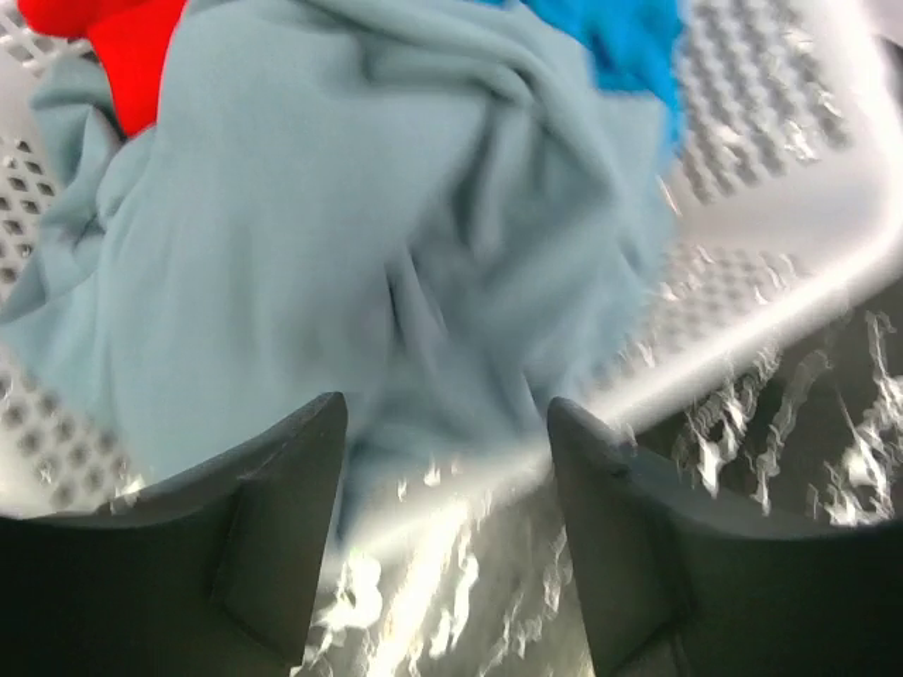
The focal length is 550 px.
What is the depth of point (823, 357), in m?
0.323
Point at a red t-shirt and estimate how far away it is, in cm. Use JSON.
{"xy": [114, 35], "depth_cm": 20.4}
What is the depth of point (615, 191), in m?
0.168
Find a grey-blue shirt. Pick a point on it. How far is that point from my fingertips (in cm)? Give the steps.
Where the fingertips would meet: at (446, 415), depth ≈ 14.9 cm
Grey-blue shirt: at (353, 213), depth ≈ 14.6 cm
Forward = object depth - fingertip depth = 14.6 - 14.9 = -0.3 cm
Right of the fingertips ≈ -2.5 cm
Down from the fingertips ≈ -5.4 cm
Distance = √(forward² + right² + down²) = √((-0.3)² + (-2.5)² + (-5.4)²) = 6.0 cm
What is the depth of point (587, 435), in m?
0.116
